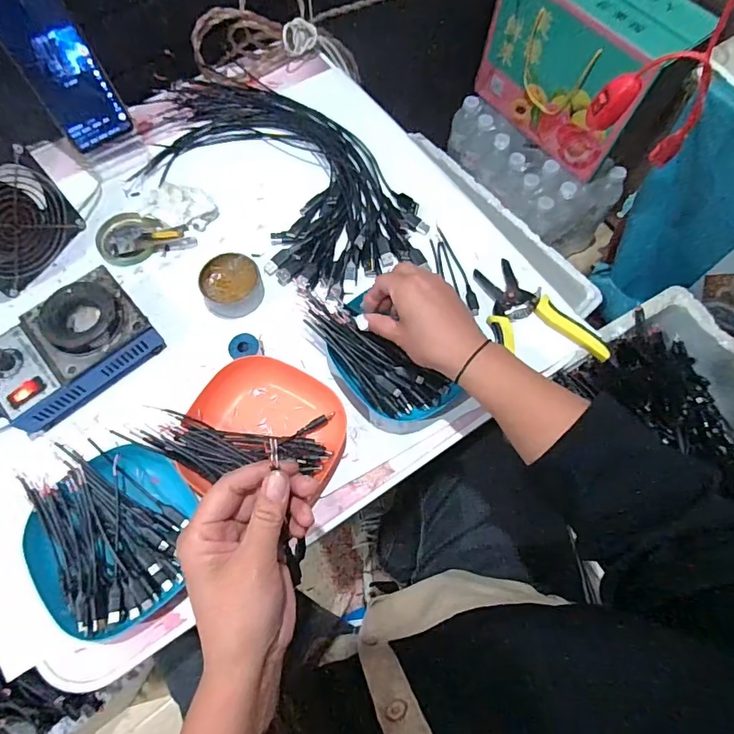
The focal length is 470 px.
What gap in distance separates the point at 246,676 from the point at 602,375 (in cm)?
61.8

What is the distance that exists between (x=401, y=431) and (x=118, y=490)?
262 mm

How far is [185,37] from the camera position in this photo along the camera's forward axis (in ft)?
1.985

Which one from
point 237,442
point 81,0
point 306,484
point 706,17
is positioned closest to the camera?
point 306,484

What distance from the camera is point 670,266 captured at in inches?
30.15

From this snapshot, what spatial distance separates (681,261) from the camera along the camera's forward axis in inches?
29.52

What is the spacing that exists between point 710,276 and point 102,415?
872mm

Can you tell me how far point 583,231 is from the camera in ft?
3.404

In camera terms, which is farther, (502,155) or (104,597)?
(502,155)

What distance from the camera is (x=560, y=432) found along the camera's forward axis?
0.350 meters

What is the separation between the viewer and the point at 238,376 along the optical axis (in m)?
0.449

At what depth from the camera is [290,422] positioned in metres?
0.446

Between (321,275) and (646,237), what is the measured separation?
0.578m

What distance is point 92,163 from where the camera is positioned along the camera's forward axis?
56.5 cm

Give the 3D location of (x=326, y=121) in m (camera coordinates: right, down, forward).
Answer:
(-0.051, -0.298, 0.579)

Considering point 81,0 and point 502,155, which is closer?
point 81,0

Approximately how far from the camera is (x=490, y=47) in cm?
91.4

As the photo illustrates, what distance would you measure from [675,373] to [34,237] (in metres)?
0.840

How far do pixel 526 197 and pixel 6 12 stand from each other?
83.5 centimetres

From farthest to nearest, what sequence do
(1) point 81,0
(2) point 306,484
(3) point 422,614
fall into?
(1) point 81,0
(3) point 422,614
(2) point 306,484

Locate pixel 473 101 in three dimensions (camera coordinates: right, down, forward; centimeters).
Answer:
(22.2, -55.4, 100.4)

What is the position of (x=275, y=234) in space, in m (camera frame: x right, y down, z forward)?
(-0.104, -0.148, 0.526)
